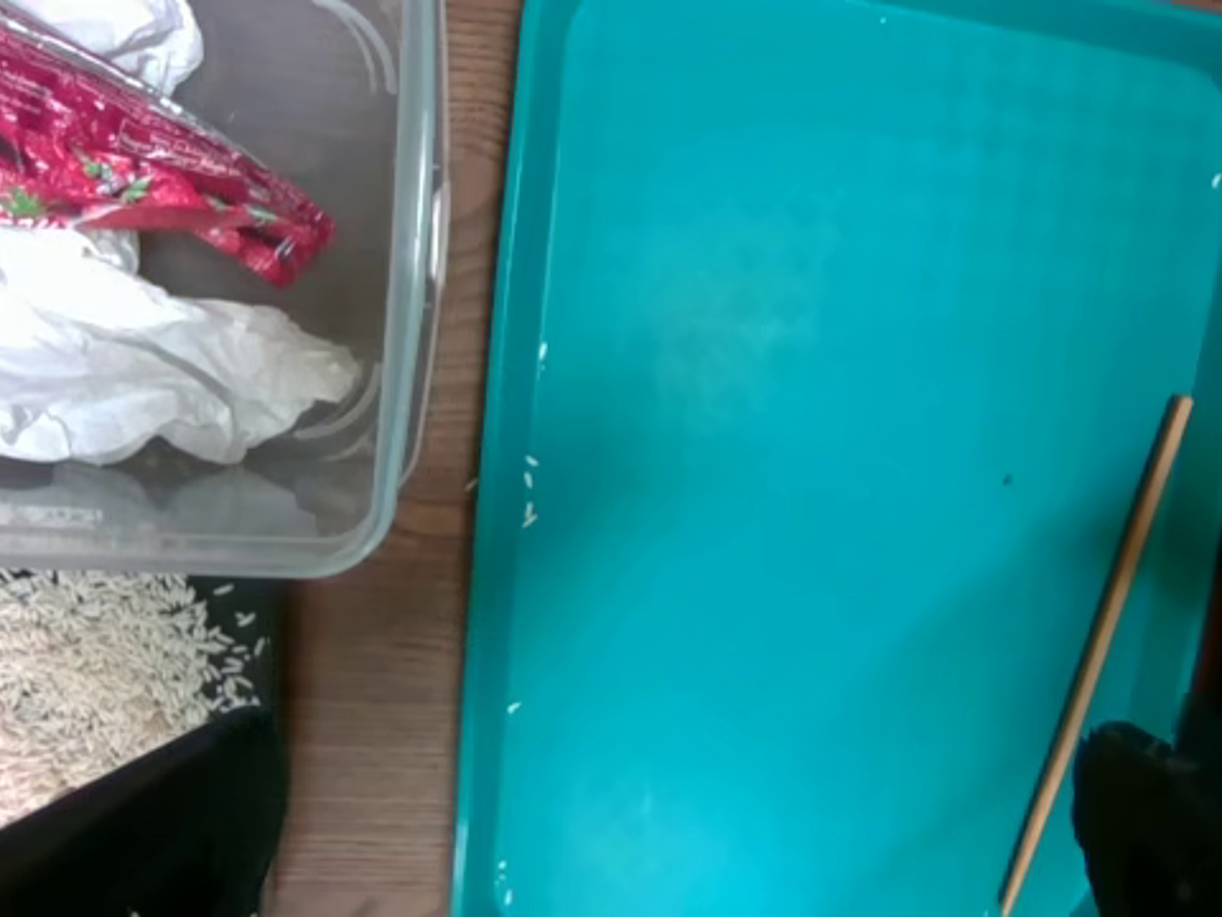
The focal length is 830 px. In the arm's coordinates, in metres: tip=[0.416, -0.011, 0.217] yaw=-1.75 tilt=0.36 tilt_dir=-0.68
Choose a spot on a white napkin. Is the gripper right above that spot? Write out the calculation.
White napkin: at (110, 357)
Going straight down, the gripper lands at: (577, 469)
Error right in the image ~ -0.140 m
Error up in the image ~ 0.042 m
Image right, in the arm's axes = (cos(yaw), sin(yaw)) = (cos(-1.75), sin(-1.75)) = (-0.178, -0.984)
Image up, in the arm's axes = (-sin(yaw), cos(yaw)) = (0.984, -0.178)
Move = error right * image right + error up * image up = -0.140 * (-0.178, -0.984) + 0.042 * (0.984, -0.178) = (0.066, 0.130) m
New position = tip + move = (0.416, -0.011) + (0.066, 0.130) = (0.482, 0.119) m
Distance to move = sqrt(0.066**2 + 0.130**2) = 0.146 m
Lined up (within 0.02 m)? 0.146 >= 0.02, so no
